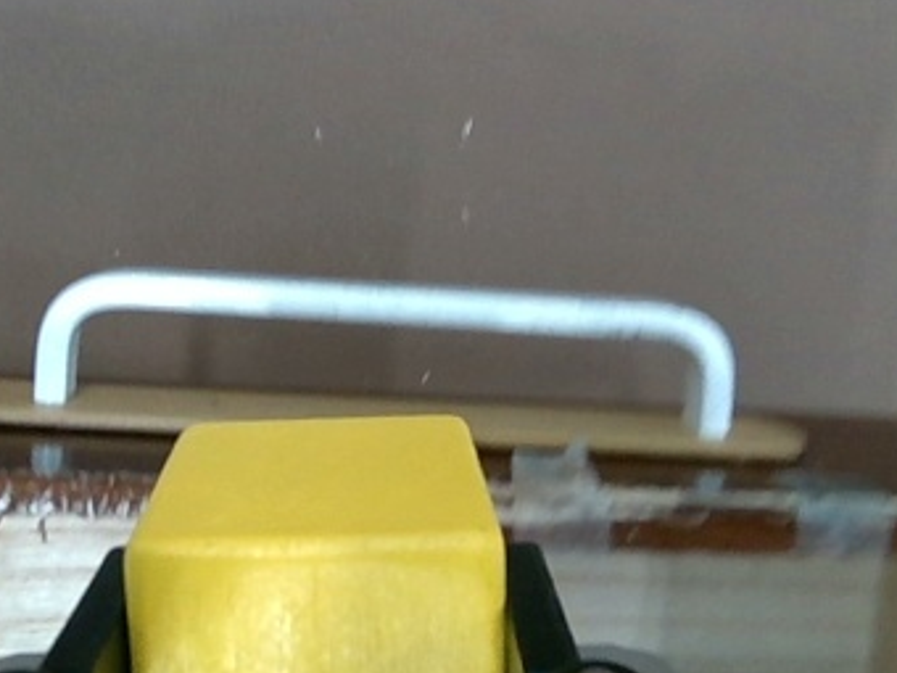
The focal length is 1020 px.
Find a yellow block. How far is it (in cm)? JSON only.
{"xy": [312, 558], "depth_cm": 13.3}
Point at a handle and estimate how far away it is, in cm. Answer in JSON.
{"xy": [418, 307], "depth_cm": 23.9}
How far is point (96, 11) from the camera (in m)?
0.362
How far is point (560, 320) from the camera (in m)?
0.242
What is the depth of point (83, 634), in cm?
13.0
